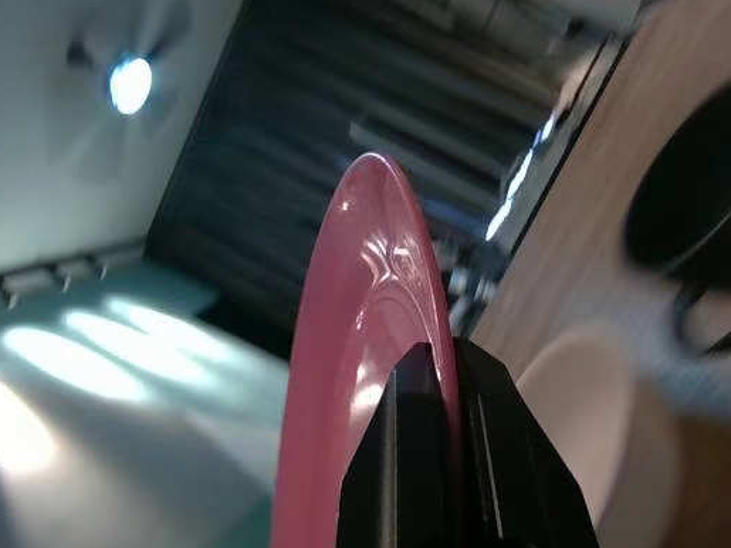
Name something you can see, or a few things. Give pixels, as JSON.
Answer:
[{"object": "dark cup", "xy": [721, 220]}]

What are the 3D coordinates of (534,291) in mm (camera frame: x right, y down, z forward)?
(188, 20, 636)

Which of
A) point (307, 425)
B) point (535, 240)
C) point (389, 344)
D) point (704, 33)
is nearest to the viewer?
point (389, 344)

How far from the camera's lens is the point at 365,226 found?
193 millimetres

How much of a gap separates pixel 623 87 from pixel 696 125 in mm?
449

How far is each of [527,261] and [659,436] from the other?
1.715 feet

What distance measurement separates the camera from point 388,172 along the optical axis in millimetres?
155

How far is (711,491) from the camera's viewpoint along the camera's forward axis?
231 mm

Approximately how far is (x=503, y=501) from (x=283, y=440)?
19.3cm

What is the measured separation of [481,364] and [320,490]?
152 mm

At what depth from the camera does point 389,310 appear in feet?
0.59

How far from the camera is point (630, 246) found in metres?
0.26

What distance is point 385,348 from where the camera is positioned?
0.18 meters

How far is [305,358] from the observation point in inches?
9.52

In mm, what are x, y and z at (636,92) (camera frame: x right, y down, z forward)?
(290, -194, 610)

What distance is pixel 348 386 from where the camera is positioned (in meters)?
0.21

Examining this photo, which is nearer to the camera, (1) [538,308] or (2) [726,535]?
(2) [726,535]

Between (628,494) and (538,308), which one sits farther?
(538,308)
